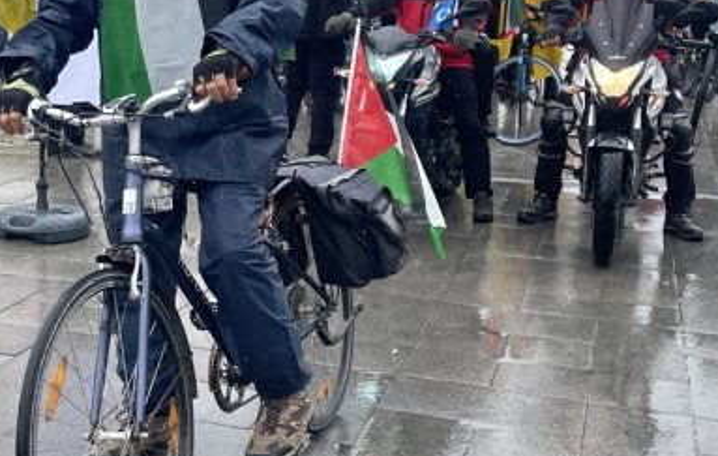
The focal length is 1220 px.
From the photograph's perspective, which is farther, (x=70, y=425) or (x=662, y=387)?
(x=662, y=387)

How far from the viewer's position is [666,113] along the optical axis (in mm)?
7251

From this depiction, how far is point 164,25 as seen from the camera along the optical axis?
3440 millimetres

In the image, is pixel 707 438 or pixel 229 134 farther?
pixel 707 438

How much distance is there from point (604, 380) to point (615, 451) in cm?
72

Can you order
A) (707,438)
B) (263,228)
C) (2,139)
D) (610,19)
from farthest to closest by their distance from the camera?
(2,139)
(610,19)
(707,438)
(263,228)

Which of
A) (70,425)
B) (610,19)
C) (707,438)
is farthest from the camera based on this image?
(610,19)

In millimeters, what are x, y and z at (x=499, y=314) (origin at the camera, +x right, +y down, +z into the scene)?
(645, 397, 5760)

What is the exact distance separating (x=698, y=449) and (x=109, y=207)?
217 cm

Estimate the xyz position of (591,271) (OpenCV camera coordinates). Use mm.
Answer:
(1216, 224, 6589)

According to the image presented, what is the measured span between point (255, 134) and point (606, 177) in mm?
3527

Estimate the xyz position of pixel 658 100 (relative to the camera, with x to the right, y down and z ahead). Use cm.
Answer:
(165, -71, 691)

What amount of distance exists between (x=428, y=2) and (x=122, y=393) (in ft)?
16.9

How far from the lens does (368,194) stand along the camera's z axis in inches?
151

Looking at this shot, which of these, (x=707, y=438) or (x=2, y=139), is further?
(x=2, y=139)

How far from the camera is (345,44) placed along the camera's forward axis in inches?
373

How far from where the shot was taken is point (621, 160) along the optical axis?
6.63 m

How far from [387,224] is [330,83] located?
18.7ft

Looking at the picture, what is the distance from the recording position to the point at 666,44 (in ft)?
23.2

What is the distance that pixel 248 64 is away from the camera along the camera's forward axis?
9.94 feet

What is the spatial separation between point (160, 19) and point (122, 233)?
67cm

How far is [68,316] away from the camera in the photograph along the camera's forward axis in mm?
2894

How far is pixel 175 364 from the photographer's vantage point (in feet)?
10.8
